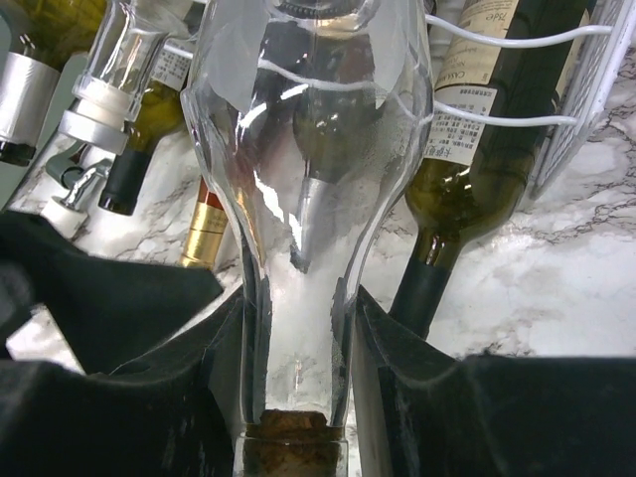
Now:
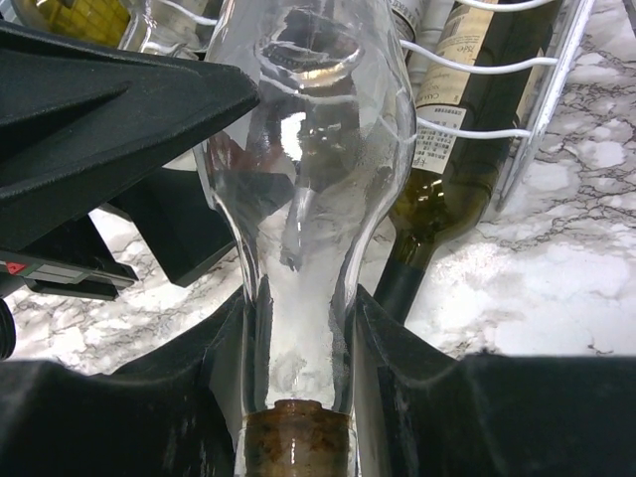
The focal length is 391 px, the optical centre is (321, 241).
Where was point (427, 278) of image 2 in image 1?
[455, 274]
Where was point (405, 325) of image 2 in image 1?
[431, 324]
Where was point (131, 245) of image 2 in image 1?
[143, 243]
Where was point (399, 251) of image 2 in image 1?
[422, 251]
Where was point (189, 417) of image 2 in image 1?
on the gripper
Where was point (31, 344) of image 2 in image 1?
[55, 342]
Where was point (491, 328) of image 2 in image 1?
[525, 328]
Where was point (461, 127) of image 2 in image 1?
[491, 111]
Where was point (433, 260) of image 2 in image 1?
[461, 255]
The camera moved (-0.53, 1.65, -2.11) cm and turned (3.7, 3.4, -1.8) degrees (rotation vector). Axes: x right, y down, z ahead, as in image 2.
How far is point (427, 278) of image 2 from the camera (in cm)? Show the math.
Same point in image 1: (455, 274)
Lens distortion: small
Without the rotation = (455, 274) rotated by (-3.7, -3.4, 1.8) degrees = (429, 303)
Parallax in y = 303 - 278 = 25 px
Pixels from centre = 303 - 241 = 62 px
Depth = (focal length · move down - pixels from centre · move ahead) / parallax = (391 · 1.65 - 62 · (-2.11)) / 25 = (645.15 - (-130.82)) / 25 = 775.97 / 25 = 31.0 cm
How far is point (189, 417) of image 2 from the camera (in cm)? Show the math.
Same point in image 1: it moves with the camera, so can't triangulate
Depth by eye ≈ 6.5 cm
